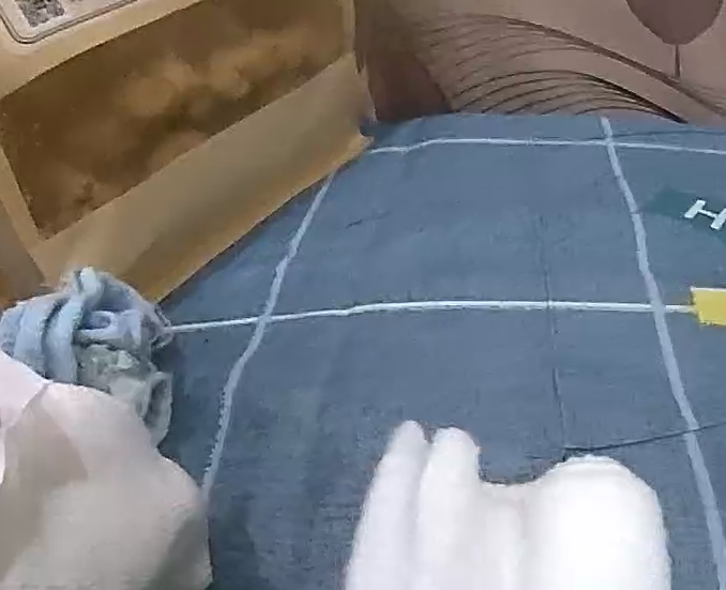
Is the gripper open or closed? It appears to be open, with a gap between the white parts at the bottom of the view.
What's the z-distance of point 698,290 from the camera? 18.9 centimeters
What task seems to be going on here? It looks like items on a cloth-covered surface are being handled or sorted, though the exact task isn't clear.
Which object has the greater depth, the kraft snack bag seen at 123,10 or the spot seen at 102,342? The kraft snack bag
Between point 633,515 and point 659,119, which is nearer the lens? Point 633,515
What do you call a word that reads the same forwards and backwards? It is called a palindrome.
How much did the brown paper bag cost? The photo doesn't show a price, so I can't tell what it cost.
